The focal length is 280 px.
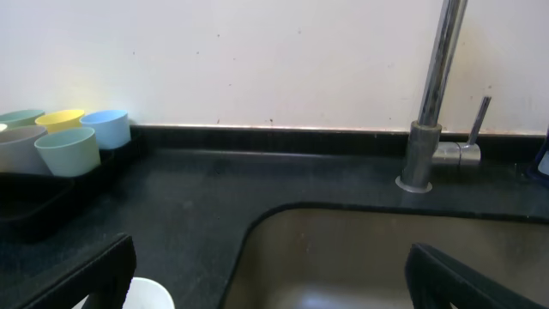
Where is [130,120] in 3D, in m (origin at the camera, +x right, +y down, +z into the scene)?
(-0.279, -0.072, 0.548)

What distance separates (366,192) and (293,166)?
0.130 meters

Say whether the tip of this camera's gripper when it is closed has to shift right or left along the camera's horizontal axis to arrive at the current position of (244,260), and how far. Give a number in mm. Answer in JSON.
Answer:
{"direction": "left", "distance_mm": 32}

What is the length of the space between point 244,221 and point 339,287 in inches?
5.37

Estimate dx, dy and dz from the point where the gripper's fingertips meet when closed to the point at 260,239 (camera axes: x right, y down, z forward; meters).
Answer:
(-0.016, 0.063, 0.238)

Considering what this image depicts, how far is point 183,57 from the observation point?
478mm

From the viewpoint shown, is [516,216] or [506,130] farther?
[506,130]

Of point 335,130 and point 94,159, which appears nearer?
point 94,159

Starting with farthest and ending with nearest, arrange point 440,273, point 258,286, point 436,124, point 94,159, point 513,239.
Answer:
point 94,159, point 436,124, point 513,239, point 258,286, point 440,273

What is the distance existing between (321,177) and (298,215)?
93mm

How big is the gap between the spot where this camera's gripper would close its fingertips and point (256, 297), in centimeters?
20.0

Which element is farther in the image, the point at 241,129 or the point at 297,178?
the point at 241,129

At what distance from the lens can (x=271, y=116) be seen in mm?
503

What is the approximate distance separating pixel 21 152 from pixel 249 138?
0.345 meters

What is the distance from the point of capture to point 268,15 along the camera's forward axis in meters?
0.430

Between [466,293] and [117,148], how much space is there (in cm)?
51.2

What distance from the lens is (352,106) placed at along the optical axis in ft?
1.560

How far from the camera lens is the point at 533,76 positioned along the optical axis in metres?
0.422

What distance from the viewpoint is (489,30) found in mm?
403

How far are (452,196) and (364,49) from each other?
249 millimetres

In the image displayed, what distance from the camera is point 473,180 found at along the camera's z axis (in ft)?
1.350

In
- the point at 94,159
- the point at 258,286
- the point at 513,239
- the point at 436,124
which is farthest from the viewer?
the point at 94,159

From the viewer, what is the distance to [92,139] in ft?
1.349

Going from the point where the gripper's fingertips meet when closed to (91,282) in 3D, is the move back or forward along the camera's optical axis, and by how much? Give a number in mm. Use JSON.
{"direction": "back", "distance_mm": 22}

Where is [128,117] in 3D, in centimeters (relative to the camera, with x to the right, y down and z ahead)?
(-28.3, -7.8, 54.7)

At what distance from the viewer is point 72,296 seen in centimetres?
6.8

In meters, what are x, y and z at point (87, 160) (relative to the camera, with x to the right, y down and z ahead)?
(-0.272, 0.005, 0.407)
